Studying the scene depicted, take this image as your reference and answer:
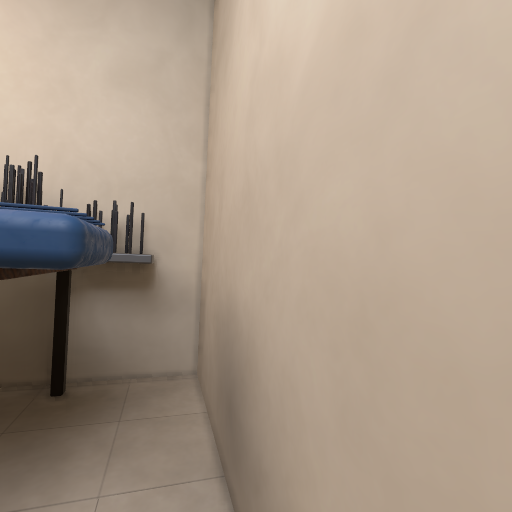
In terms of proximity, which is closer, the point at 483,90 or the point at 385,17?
the point at 483,90

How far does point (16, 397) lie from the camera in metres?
1.557

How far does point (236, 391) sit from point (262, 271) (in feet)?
1.457

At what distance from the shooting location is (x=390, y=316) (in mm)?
326

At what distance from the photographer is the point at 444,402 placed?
10.23 inches

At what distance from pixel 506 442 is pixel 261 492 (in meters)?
0.651

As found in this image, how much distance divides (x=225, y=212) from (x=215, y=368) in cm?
68.6

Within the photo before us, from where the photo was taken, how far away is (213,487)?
1.006 m

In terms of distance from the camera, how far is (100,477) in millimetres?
1028

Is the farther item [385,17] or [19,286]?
[19,286]

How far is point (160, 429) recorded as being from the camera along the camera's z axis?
1.328 m

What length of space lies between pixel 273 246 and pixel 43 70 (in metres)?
1.925

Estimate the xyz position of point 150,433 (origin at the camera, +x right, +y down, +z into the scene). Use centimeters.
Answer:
(-45.4, 76.3, 129.5)

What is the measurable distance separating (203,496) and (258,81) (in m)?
1.294

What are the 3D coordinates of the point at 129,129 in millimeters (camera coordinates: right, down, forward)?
(-778, -778, 1850)

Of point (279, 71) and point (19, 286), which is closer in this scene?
point (279, 71)

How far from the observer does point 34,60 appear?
1.706 meters

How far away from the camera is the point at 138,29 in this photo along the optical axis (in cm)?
186.5

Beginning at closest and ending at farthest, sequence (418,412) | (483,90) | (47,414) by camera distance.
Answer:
(483,90)
(418,412)
(47,414)

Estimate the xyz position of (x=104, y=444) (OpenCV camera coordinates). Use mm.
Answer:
(-607, 756, 1207)

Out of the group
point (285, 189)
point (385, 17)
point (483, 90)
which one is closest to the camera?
point (483, 90)

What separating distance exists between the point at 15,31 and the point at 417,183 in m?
2.357

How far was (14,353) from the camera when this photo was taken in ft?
5.508
